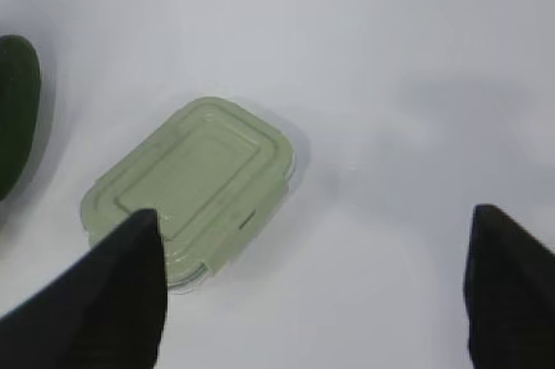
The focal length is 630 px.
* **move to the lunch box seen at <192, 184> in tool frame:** 7.9 cm to the left, 14.6 cm down, 27.6 cm forward
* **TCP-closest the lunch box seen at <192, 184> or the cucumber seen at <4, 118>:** The lunch box
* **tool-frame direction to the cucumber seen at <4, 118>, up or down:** Down
